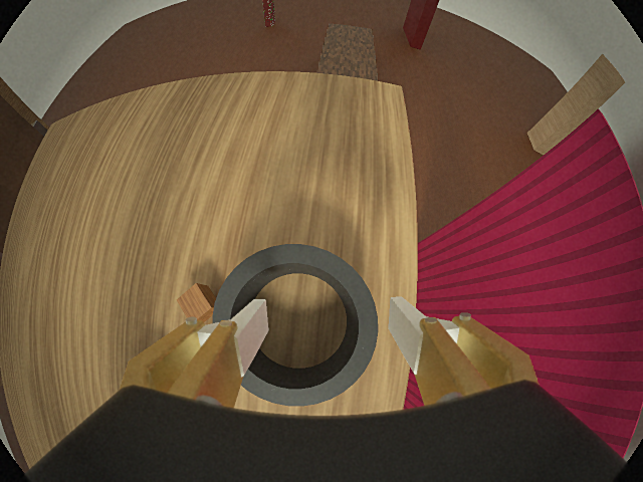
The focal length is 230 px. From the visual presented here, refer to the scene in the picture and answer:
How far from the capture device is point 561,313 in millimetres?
236

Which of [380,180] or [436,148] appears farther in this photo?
[436,148]

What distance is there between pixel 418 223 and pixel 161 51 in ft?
9.494

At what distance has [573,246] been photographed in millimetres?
230

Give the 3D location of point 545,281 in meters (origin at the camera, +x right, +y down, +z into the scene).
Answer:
(0.413, 0.075, 0.289)

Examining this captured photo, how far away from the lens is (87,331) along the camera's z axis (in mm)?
153

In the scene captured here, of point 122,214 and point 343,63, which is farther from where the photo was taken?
point 343,63

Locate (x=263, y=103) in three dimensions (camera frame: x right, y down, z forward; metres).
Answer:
(-0.066, -0.157, 0.231)

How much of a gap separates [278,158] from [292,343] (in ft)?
0.541

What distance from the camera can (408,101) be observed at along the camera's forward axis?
1273 mm

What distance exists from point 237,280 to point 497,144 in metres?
1.861

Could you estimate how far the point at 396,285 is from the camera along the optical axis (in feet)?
0.604

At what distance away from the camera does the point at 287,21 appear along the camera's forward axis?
1577 millimetres

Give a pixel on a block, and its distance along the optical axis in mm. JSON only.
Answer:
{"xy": [198, 302], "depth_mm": 152}

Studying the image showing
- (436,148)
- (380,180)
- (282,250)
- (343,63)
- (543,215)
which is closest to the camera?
(282,250)

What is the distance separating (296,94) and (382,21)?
2.699 meters

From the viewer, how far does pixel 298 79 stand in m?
0.245

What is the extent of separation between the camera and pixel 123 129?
0.223m
